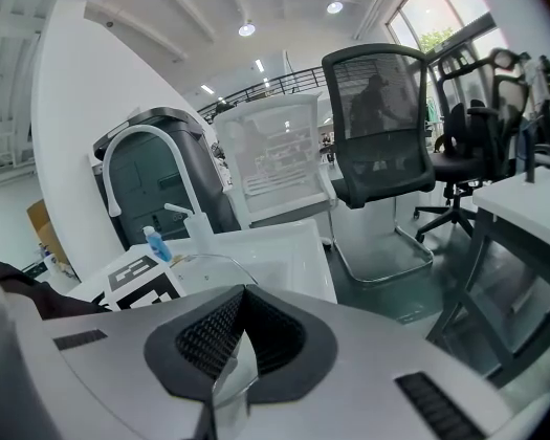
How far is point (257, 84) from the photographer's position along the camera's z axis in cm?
444.4

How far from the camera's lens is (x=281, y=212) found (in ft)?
2.322

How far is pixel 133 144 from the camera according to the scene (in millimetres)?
478

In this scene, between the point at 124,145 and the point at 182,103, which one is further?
the point at 182,103

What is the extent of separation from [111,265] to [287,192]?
31.83 inches

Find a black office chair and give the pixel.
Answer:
(387, 129)

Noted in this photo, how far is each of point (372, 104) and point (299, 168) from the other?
16.46 inches

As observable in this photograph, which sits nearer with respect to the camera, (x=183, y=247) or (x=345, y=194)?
(x=183, y=247)

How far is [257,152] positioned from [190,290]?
58.2 cm

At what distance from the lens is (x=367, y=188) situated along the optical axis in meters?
0.607

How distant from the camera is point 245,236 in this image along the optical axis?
401 millimetres

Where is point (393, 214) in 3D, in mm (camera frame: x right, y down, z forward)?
(997, -33, 1213)

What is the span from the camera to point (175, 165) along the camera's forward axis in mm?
556

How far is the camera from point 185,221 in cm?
32.4

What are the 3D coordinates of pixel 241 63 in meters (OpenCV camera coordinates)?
(-0.910, -5.316, 3.836)

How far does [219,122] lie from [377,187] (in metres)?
0.680

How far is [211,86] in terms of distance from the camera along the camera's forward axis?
4.060 metres
